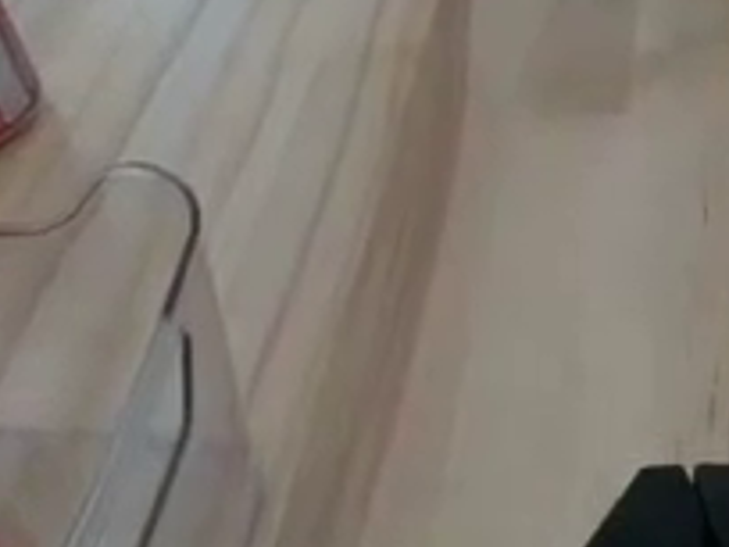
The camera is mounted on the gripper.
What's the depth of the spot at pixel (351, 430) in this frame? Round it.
around 38 cm

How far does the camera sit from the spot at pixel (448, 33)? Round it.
around 53 cm

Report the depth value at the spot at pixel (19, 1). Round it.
around 61 cm

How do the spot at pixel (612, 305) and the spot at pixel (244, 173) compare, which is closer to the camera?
the spot at pixel (612, 305)

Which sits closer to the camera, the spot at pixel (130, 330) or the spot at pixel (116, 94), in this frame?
the spot at pixel (130, 330)

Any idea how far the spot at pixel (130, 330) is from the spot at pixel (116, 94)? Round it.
around 15 cm

